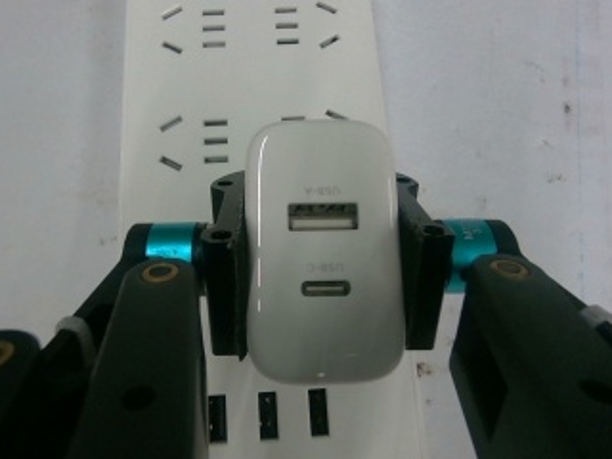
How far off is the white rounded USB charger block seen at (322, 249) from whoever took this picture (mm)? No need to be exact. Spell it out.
Ninety-one millimetres.

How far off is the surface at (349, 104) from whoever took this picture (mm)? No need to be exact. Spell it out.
One hundred thirty-eight millimetres.

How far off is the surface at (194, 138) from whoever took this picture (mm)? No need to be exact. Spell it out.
One hundred thirty millimetres.

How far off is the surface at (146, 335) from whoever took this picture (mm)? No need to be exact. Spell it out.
Fifty-nine millimetres.

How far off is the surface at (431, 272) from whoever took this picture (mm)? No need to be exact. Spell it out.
Eighty-five millimetres.

